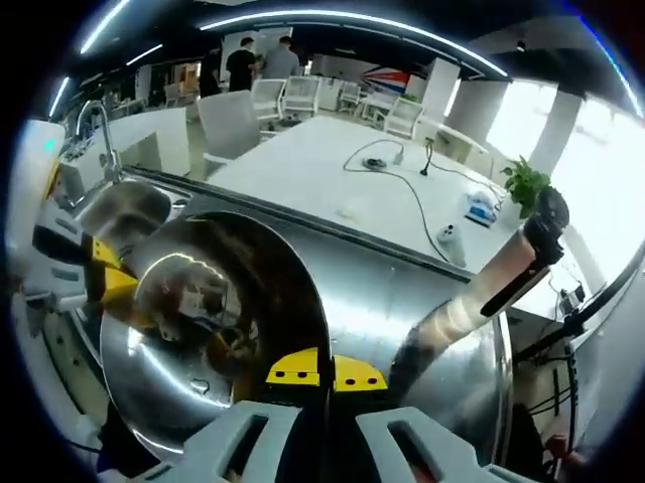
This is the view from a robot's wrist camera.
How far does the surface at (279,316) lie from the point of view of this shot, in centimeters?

12.6

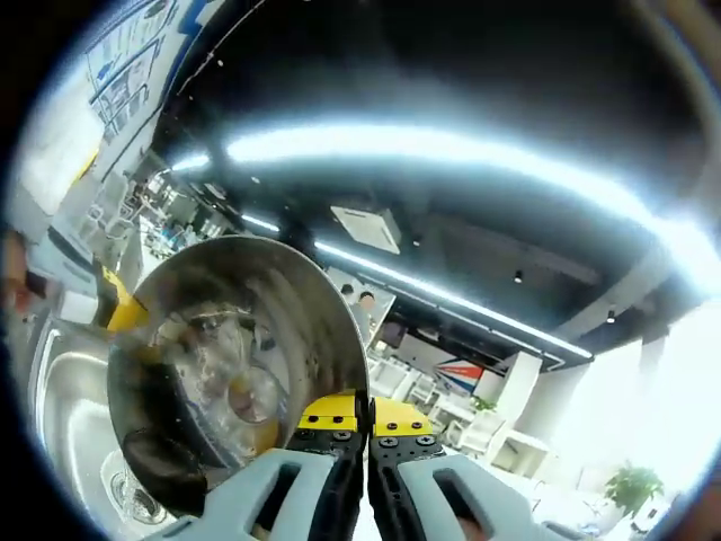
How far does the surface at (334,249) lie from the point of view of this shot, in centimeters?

504.2

